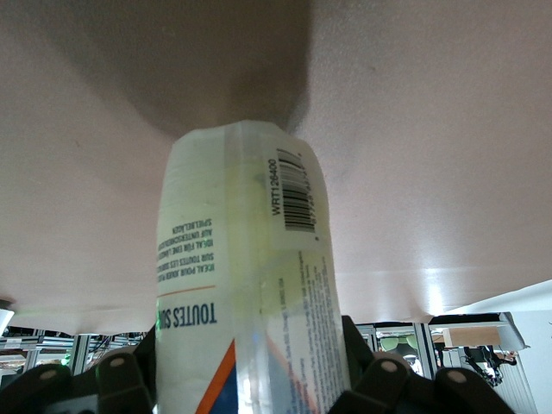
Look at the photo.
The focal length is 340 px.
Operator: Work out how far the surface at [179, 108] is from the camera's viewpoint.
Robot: Its depth is about 5.8 inches.
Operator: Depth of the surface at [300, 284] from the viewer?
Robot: It's about 4.5 inches away.
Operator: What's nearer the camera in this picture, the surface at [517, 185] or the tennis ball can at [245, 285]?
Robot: The closer one is the tennis ball can at [245, 285].
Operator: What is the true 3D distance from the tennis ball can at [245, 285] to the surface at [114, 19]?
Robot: I get 3.8 inches.
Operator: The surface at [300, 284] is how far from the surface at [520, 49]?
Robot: That's roughly 4.8 inches.
